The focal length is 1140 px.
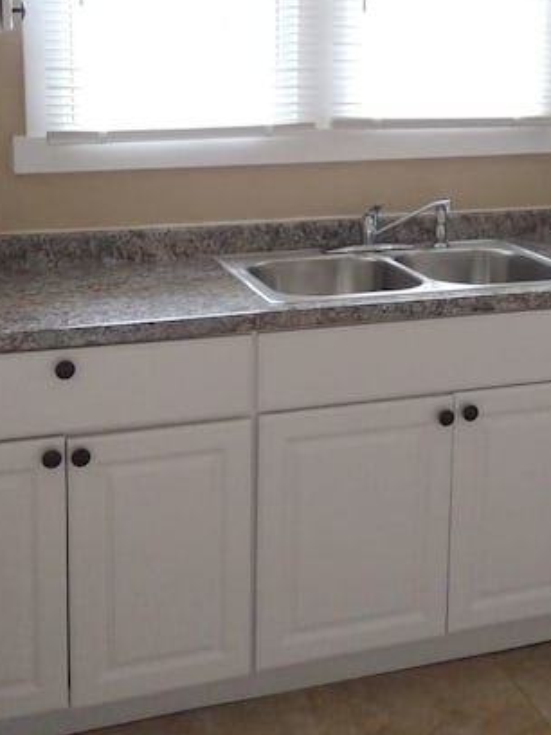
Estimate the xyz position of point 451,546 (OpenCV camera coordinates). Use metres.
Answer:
(0.40, 0.40, 2.61)

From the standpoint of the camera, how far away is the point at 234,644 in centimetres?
252

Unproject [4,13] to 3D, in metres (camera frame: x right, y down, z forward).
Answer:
(-0.53, -0.68, 2.18)

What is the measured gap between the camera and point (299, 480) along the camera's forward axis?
2.46m

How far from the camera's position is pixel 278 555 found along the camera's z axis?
2491mm

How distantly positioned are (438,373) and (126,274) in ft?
2.49

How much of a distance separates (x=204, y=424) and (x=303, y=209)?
80cm

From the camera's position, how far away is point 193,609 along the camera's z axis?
97.3 inches

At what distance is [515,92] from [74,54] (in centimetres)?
118

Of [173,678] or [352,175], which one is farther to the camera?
[352,175]

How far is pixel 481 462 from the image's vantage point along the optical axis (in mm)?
2579

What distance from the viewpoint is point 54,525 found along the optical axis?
2.33 m

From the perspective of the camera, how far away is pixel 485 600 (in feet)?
8.80

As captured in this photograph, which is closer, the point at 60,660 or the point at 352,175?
the point at 60,660

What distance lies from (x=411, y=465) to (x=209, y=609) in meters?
0.52

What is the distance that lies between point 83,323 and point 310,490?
0.60m

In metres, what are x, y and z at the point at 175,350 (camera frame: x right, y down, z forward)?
(-0.20, -0.04, 2.31)

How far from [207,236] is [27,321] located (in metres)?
0.68

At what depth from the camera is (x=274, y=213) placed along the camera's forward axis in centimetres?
292

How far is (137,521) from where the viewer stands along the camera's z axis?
2381mm
